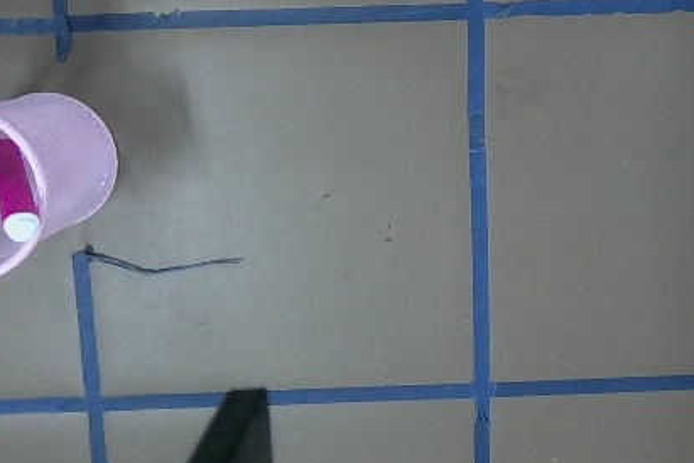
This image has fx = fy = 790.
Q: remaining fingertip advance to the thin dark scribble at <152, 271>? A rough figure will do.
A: approx. 32 cm
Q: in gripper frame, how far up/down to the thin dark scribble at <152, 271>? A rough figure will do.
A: 7 cm down
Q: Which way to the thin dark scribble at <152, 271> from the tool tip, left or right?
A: left
